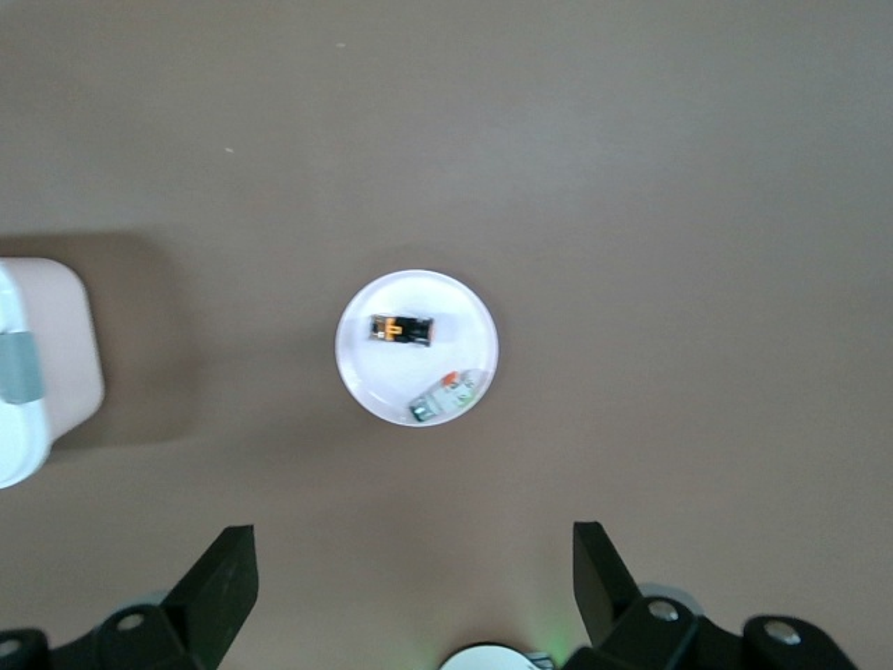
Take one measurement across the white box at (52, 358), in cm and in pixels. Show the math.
Actual span ≈ 20.1 cm
Edges: (52, 260), (52, 443)
Span in pixels = 443 - 260 = 183 px
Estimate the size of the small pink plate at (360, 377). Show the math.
Actual span ≈ 19.0 cm
Edges: (335, 348), (498, 348)
Span in pixels = 498 - 335 = 163 px
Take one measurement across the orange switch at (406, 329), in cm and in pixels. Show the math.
Actual span ≈ 6.6 cm
Edges: (372, 326), (430, 332)
Span in pixels = √((430 - 372)² + (332 - 326)²) = 58 px
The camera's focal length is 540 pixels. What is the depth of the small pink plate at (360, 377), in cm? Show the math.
Distance from the camera = focal length · actual span / span in pixels = 540 · 19.0 / 163 = 62.9 cm
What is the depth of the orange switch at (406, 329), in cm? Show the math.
Distance from the camera = focal length · actual span / span in pixels = 540 · 6.6 / 58 = 61.4 cm
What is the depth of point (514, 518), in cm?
68.3
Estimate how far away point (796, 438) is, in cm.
66.2
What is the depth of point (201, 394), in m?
0.653
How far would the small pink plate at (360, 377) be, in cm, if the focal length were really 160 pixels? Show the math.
Distance from the camera = focal length · actual span / span in pixels = 160 · 19.0 / 163 = 18.7 cm
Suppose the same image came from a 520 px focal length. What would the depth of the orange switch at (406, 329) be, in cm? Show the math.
Distance from the camera = focal length · actual span / span in pixels = 520 · 6.6 / 58 = 59.2 cm
